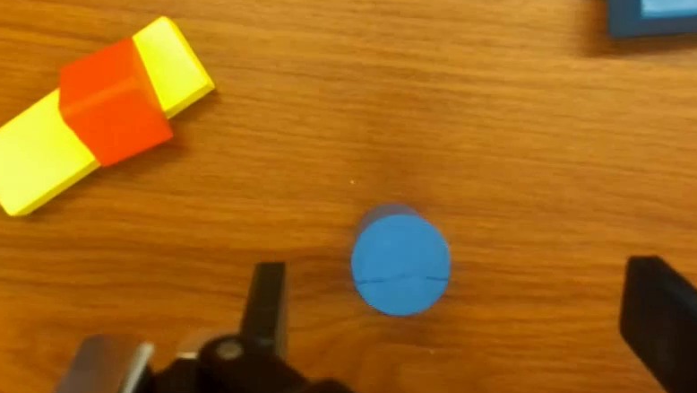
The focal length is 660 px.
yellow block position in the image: x=34, y=154
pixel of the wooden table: x=492, y=113
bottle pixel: Not visible
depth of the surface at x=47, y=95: 24.2 centimeters
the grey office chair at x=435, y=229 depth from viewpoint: No grey office chair in view
